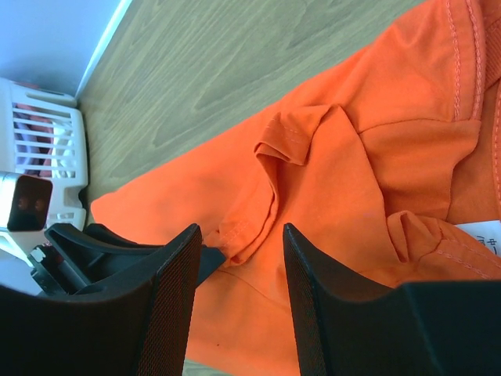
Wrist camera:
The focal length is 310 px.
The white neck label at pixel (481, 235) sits 11.2 cm from the gripper's fingertips.
